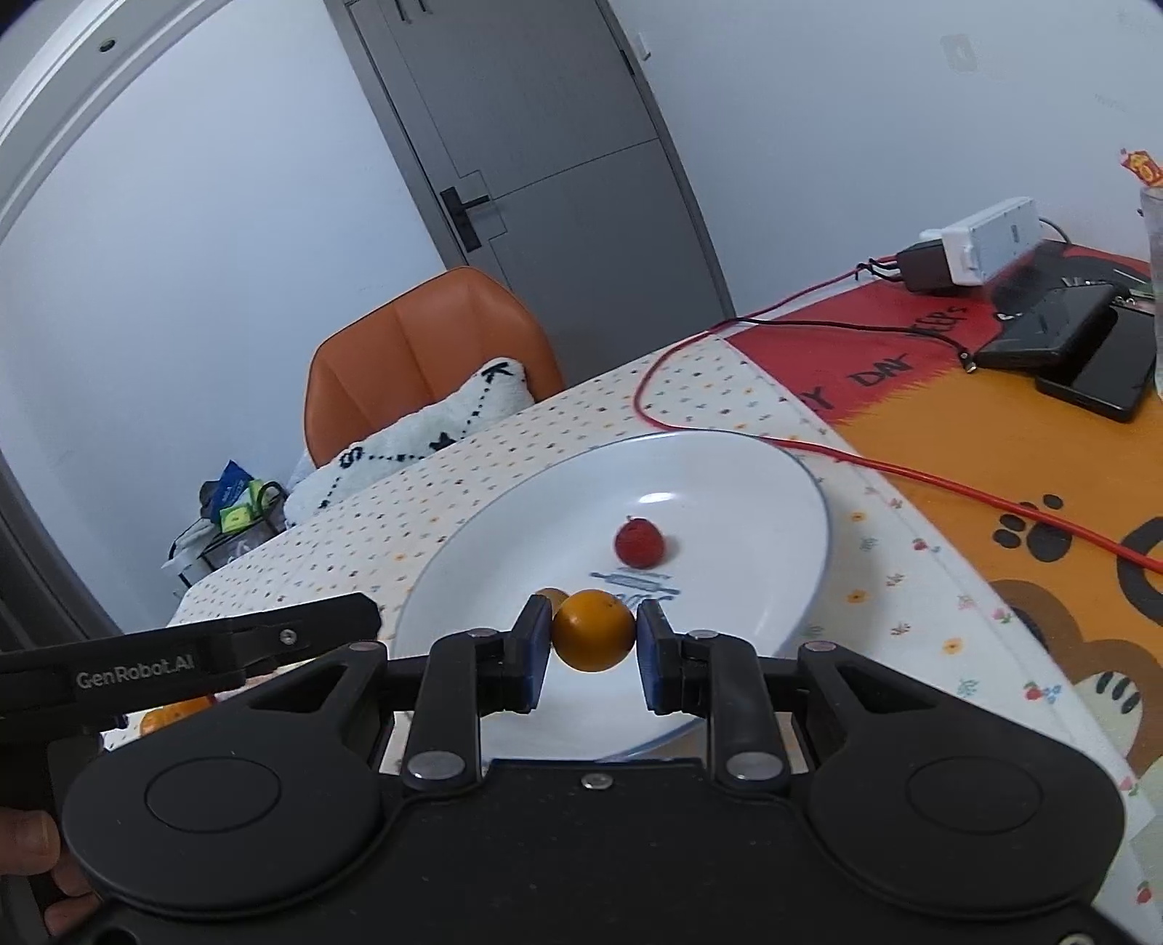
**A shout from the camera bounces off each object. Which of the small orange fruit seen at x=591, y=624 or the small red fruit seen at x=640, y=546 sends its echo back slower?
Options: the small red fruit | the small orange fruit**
the small red fruit

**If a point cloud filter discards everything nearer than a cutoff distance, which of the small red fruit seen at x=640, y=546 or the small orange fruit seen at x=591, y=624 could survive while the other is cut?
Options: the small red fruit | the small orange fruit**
the small red fruit

